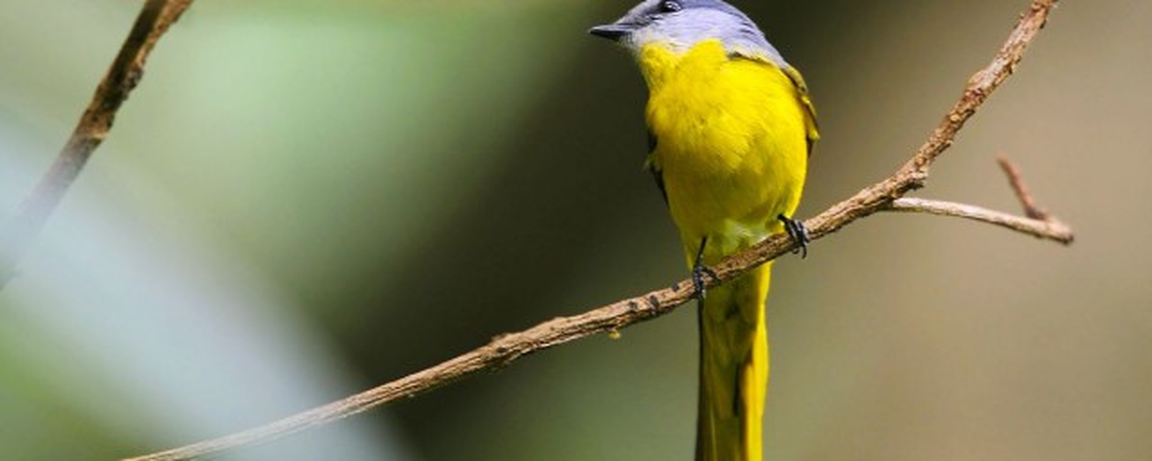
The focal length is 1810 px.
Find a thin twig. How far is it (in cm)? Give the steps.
Position in the image: (987, 218)
Opposite edges: (895, 200), (1073, 236)
Size in the image = √((1073 - 895)² + (236 - 200)²) = 182 px
Actual size ≈ 4.4 cm
Distance = focal length · actual size / size in the image = 1810 · 4.4 / 182 = 43.8 cm
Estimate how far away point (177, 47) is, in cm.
56.3
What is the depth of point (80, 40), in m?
0.507
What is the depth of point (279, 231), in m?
0.637
